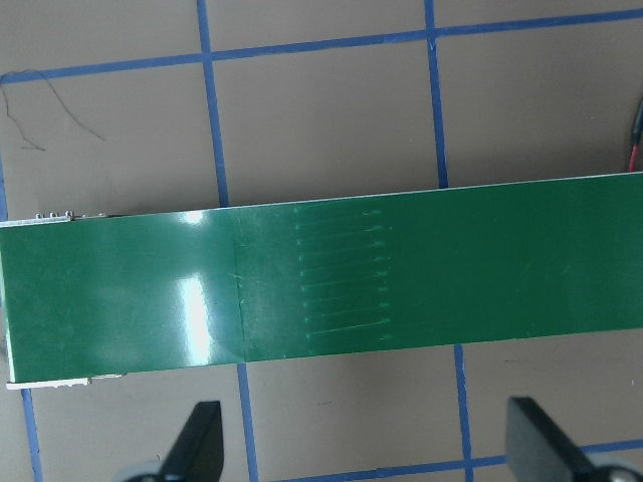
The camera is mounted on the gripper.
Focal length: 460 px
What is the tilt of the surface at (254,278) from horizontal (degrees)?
0 deg.
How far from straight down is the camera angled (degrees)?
2 deg.
